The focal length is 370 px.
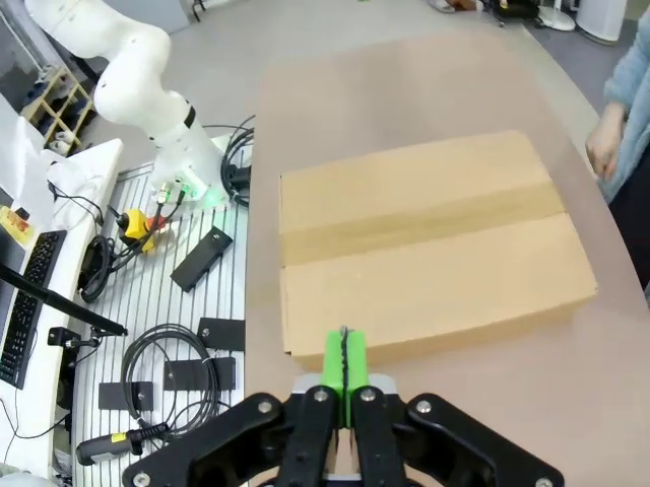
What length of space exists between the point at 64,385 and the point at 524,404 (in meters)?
0.926

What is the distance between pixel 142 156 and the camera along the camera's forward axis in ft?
7.090

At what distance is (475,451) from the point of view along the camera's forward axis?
76 mm

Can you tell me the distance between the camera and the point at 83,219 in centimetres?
81.8

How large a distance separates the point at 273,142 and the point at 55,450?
2.833 feet

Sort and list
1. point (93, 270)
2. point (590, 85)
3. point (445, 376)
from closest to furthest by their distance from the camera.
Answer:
point (445, 376), point (93, 270), point (590, 85)

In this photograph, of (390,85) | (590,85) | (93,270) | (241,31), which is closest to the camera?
(390,85)

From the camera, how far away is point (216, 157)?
2.650ft

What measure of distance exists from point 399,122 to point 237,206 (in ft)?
1.320

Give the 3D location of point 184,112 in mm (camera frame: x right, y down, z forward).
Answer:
(-292, -290, 674)

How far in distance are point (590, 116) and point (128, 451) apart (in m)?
2.492

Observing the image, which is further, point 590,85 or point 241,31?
point 241,31

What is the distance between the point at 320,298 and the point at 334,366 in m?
0.260

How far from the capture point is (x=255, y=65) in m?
2.378

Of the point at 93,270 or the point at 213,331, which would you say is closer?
the point at 213,331

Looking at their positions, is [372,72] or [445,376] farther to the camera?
[372,72]

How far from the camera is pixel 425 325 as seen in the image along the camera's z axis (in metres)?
0.349

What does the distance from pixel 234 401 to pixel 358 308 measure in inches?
14.20

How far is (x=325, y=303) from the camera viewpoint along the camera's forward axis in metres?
0.381

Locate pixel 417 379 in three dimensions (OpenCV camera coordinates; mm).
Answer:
(115, 159, 419)

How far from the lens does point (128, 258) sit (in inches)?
29.47

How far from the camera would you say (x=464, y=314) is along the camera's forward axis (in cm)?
34.5

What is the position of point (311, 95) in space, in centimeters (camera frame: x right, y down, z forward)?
(-2.9, -32.8, 71.2)
